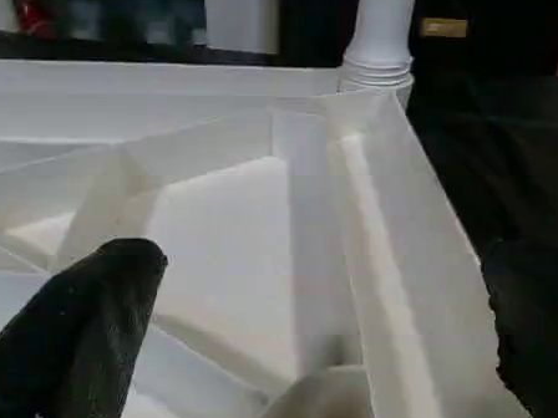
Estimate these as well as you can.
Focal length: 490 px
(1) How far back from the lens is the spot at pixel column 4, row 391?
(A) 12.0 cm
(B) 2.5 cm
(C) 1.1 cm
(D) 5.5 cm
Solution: (D)
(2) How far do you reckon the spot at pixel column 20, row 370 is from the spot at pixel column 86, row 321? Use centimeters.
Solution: 1.1 cm
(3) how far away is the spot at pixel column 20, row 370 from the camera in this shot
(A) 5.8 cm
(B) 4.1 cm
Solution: (A)
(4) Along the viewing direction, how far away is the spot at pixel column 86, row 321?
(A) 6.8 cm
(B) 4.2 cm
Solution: (A)
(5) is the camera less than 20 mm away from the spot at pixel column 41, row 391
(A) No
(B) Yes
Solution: (A)
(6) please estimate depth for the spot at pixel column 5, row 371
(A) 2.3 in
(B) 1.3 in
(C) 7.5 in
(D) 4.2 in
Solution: (A)
